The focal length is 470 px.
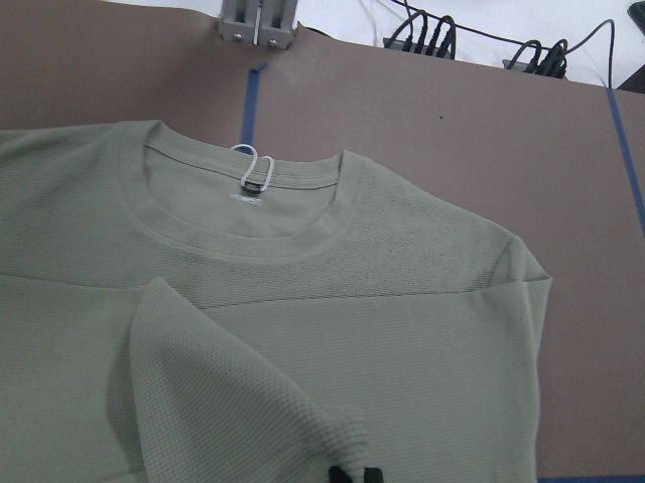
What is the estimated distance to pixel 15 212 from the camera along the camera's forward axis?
33.5 centimetres

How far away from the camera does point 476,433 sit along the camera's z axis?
0.346m

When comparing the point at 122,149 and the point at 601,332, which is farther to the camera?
the point at 601,332

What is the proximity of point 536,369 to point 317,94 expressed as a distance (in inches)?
12.04

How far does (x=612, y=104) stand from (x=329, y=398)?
0.464 m

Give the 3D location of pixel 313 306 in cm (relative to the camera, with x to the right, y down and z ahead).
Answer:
(-0.7, 4.7, 35.6)

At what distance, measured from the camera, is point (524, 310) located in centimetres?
39.5

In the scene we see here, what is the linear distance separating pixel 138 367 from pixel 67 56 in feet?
0.925

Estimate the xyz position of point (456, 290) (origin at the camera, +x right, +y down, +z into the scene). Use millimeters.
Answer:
(111, 39, 392)

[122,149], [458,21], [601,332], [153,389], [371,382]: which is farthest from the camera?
[458,21]

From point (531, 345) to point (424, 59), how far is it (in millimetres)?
302

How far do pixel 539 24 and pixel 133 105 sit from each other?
635 millimetres

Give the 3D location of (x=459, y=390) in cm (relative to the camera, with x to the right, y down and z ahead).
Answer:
(10.3, 11.2, 35.6)

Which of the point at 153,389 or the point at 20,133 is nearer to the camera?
the point at 153,389

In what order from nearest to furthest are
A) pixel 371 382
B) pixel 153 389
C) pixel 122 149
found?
pixel 153 389 → pixel 371 382 → pixel 122 149

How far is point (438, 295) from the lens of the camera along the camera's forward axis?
1.260ft

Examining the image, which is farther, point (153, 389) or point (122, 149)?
point (122, 149)

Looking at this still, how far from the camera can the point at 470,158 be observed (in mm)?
451

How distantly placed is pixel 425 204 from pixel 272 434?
0.271 meters

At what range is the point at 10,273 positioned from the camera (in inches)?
12.53

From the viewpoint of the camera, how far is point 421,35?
59.2cm

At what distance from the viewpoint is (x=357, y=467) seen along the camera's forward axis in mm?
169

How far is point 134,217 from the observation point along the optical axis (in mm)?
353
